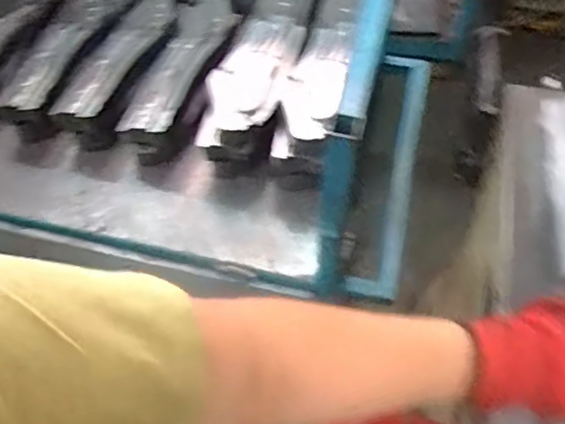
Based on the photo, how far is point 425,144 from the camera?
1503 mm

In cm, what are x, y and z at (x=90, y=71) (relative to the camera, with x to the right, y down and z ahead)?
(-44.4, -32.6, 130.1)

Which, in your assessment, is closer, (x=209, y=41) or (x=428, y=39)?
(x=209, y=41)

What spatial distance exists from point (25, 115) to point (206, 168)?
412 millimetres

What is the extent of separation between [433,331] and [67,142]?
1.043 metres

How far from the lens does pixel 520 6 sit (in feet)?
8.382

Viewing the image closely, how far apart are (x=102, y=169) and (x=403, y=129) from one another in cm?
70.2

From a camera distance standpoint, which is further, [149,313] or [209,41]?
[209,41]

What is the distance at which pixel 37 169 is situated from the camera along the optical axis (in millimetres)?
1256

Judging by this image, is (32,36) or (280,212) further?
(32,36)

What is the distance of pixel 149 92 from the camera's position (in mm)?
1239

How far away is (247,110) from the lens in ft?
3.681

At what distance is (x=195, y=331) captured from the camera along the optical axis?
31.3 centimetres

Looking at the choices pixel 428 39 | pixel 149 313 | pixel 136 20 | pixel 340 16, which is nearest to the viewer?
pixel 149 313

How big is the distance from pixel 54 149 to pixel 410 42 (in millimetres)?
1561

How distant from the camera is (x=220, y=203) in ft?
3.962

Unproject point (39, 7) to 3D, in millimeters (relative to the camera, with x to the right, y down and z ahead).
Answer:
(-626, -530, 1441)

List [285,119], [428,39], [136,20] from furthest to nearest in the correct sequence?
[428,39] > [136,20] > [285,119]

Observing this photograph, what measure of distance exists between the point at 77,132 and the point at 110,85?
5.11 inches

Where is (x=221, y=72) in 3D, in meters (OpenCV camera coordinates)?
(-0.129, -0.295, 1.192)

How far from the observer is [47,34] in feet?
4.539

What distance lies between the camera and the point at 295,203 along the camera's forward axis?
116.8cm

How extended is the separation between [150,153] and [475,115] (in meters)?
0.800
